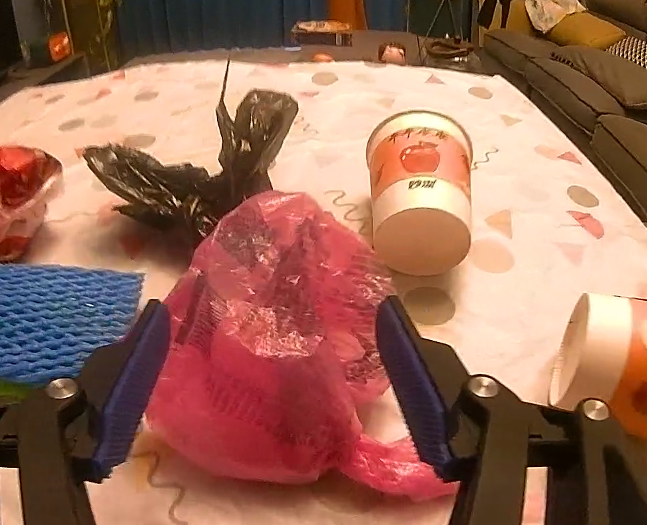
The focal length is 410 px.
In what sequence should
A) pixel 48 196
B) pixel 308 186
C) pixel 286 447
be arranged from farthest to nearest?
pixel 308 186 > pixel 48 196 > pixel 286 447

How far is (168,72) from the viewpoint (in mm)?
490

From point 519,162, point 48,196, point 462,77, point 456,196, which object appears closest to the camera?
point 456,196

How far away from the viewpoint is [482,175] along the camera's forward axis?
1.010 ft

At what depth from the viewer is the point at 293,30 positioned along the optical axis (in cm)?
146.5

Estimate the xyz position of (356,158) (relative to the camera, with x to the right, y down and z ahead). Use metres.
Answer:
(0.027, -0.082, 0.320)

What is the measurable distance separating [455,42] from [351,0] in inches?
87.84

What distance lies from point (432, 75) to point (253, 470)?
50.3 cm

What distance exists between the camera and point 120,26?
8.382 feet

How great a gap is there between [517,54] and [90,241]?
2.129 meters

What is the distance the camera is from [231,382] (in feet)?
0.398

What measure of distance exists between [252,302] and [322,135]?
0.256 metres

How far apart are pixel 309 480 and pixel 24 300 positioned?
143 millimetres

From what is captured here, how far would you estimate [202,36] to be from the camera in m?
2.703

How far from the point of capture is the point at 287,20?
266.1cm

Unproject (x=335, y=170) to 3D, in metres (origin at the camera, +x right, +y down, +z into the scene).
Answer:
(0.010, -0.069, 0.304)

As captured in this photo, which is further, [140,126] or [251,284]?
[140,126]

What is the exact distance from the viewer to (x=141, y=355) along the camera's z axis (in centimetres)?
8.9

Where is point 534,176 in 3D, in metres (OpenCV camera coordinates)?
(0.179, -0.065, 0.309)

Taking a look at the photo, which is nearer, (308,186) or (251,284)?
(251,284)

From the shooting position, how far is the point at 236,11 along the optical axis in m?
2.592

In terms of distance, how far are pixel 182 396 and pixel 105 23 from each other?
2344mm
